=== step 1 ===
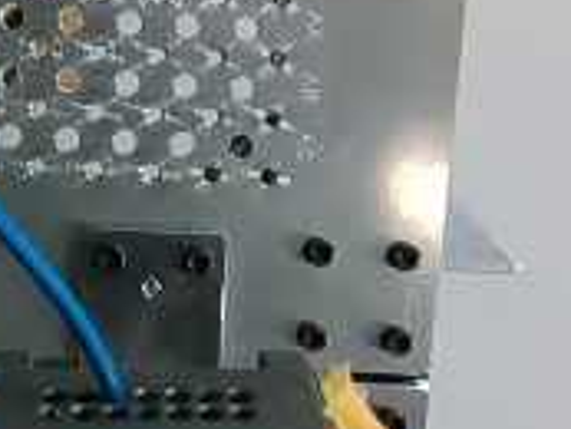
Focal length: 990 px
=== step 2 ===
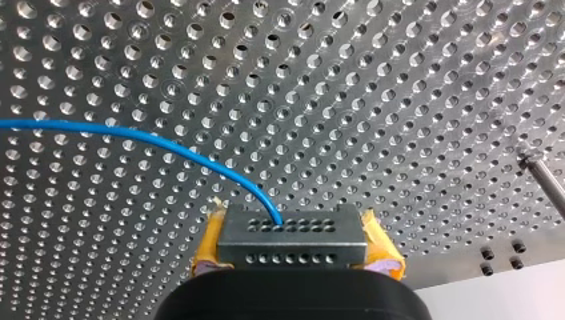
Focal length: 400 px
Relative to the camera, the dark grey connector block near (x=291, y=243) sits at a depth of 11cm.
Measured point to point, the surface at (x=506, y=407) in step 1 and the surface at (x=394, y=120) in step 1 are 13cm apart.
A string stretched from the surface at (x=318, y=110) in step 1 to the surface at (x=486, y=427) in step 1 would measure 15cm.
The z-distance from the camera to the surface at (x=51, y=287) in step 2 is 40cm.
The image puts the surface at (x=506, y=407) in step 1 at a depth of 40cm.
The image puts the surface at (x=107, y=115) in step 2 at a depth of 27cm.
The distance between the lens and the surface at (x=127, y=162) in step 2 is 30cm.
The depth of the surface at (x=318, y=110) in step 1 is 35cm.
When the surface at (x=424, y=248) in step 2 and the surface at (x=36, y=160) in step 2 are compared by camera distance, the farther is the surface at (x=424, y=248) in step 2.
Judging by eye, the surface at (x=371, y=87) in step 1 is 35cm from the camera.
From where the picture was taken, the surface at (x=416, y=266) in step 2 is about 41cm away.
